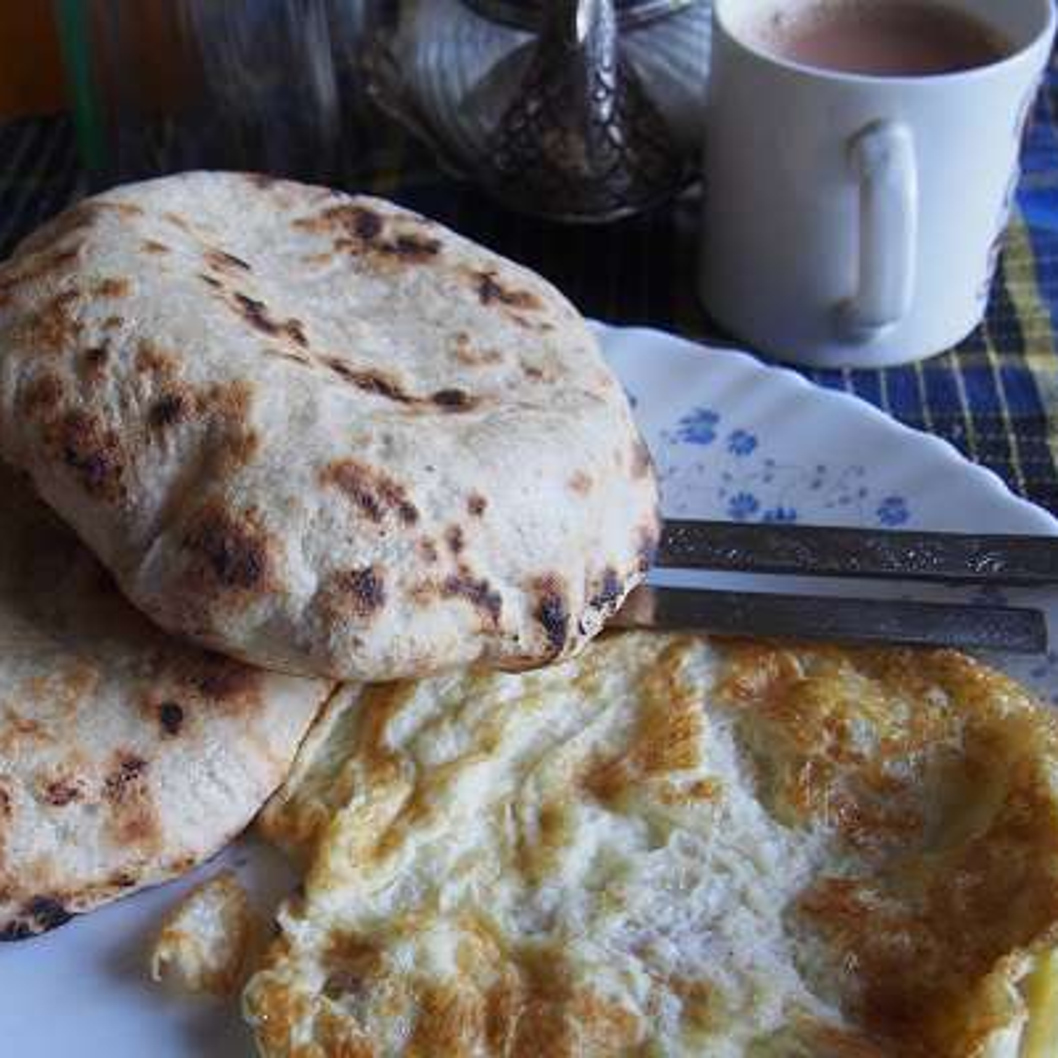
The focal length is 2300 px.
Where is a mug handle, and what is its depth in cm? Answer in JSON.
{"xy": [884, 228], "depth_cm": 56.3}
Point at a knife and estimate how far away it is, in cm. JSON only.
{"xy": [950, 556], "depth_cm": 50.1}
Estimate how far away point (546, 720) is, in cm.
48.5
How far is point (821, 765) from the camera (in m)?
0.466
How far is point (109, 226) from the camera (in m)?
0.491
